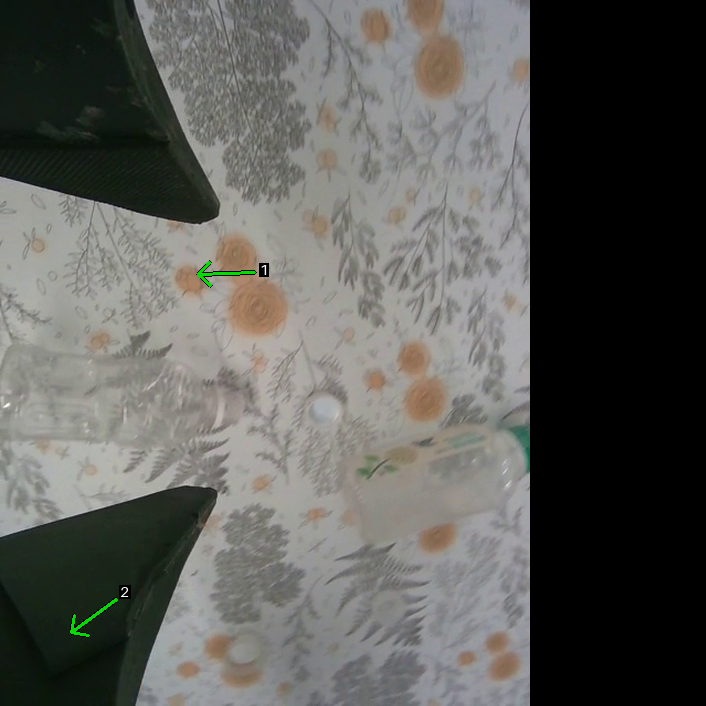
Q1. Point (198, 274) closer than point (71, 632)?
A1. Nope

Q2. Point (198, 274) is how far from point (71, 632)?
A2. 28 centimeters

